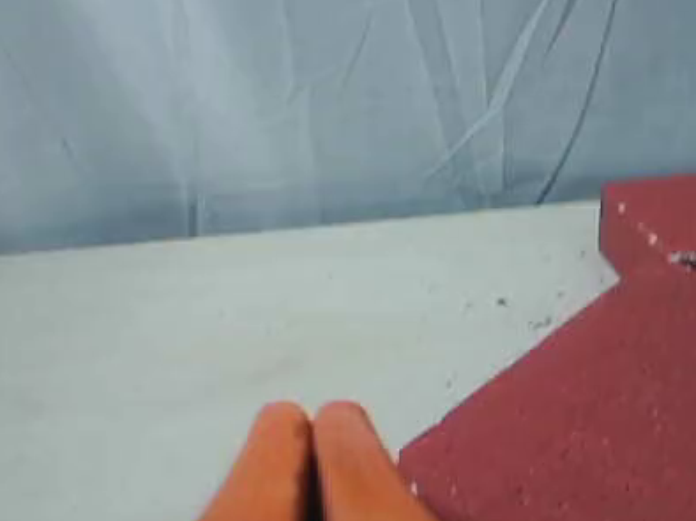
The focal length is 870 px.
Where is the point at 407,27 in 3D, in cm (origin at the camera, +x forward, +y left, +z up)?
(69.1, -4.7, 18.5)

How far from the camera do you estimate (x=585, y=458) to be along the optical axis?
0.358m

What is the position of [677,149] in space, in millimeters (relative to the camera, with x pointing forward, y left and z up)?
(743, -273, 93)

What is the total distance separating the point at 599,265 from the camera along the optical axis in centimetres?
60.8

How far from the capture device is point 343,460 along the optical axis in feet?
0.320

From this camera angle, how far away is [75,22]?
0.675 meters

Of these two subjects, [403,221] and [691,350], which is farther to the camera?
[403,221]

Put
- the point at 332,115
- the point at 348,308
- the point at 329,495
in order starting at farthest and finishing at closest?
1. the point at 332,115
2. the point at 348,308
3. the point at 329,495

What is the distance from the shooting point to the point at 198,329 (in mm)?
569

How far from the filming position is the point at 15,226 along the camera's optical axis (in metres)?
0.744

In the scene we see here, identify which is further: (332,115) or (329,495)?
(332,115)

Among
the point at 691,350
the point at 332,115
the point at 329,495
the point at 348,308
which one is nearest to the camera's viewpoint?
the point at 329,495

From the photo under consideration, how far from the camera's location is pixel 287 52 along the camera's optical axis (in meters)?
0.692

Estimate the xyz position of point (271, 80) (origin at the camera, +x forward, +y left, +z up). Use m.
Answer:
(0.700, 0.062, 0.146)

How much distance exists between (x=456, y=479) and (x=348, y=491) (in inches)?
10.65

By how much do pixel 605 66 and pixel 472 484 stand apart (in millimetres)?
467

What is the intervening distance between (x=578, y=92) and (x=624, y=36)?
0.054 metres

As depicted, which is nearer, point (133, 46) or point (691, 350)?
point (691, 350)

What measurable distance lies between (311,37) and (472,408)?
393mm

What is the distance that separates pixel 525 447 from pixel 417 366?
5.93 inches

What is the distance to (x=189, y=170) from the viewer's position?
0.726 m

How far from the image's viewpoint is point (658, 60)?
713mm

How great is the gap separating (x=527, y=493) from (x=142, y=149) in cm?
48.2
